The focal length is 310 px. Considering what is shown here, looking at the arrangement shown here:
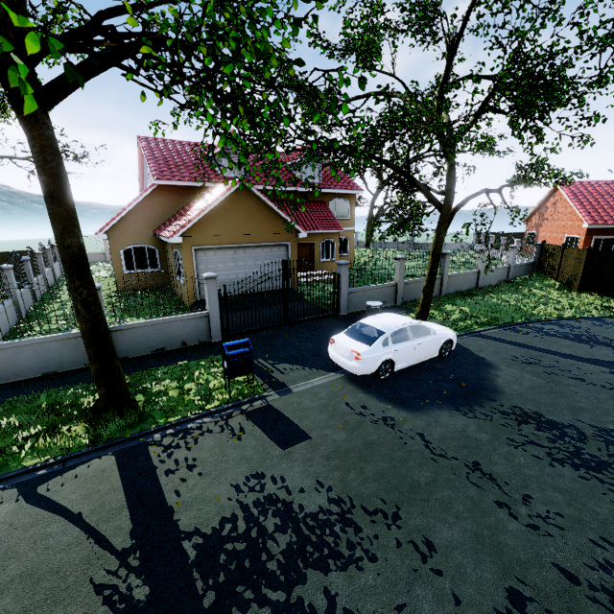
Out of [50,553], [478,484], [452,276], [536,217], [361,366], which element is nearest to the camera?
[50,553]

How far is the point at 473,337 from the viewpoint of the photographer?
11.9 m

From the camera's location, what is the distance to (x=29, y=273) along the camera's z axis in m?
15.7

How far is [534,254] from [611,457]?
21.6m

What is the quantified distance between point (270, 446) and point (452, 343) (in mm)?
6964

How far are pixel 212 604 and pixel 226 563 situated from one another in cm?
46

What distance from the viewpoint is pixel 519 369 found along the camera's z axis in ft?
30.5

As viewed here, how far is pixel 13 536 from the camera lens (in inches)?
177

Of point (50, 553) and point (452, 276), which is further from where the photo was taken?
point (452, 276)

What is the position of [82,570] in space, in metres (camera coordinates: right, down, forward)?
(-2.97, 3.47, 4.05)

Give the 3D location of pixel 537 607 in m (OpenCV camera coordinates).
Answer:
(2.74, 3.57, 3.64)

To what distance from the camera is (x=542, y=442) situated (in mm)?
6297

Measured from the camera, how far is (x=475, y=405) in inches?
297

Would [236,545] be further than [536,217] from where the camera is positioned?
No

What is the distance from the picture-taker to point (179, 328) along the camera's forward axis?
34.7 feet

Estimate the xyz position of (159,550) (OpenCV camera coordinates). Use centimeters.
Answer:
(-206, 339, 429)

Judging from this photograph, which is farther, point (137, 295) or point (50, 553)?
point (137, 295)

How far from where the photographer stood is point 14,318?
12.8m

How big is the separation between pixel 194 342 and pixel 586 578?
1058 cm

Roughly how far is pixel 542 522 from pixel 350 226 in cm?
2367

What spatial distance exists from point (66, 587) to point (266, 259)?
13.9 metres

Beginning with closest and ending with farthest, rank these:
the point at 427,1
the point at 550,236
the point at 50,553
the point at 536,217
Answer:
1. the point at 50,553
2. the point at 427,1
3. the point at 550,236
4. the point at 536,217

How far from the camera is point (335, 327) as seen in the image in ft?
41.4
